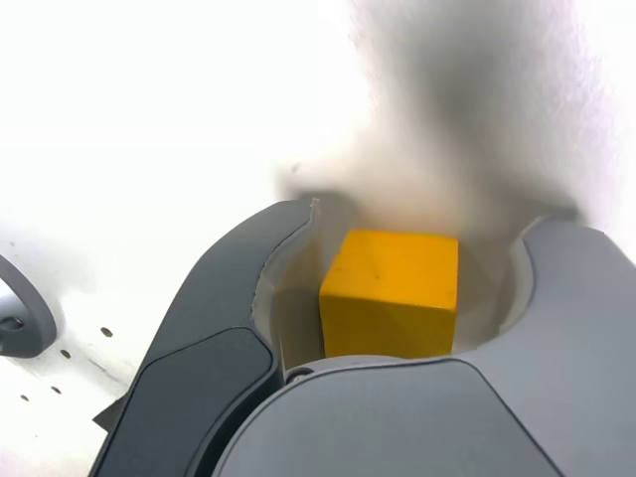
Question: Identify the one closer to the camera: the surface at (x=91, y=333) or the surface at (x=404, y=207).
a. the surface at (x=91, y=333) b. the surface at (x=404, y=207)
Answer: b. the surface at (x=404, y=207)

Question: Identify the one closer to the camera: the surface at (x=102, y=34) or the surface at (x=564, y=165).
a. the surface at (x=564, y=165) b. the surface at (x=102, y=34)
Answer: a. the surface at (x=564, y=165)

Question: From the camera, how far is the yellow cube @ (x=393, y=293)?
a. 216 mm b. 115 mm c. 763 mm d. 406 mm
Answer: b. 115 mm

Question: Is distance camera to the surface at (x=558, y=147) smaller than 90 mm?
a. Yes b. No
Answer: b. No

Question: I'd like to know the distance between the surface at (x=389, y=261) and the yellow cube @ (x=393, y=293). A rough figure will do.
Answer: 16 mm

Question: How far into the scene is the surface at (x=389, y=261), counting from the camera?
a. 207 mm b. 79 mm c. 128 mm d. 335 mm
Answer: c. 128 mm

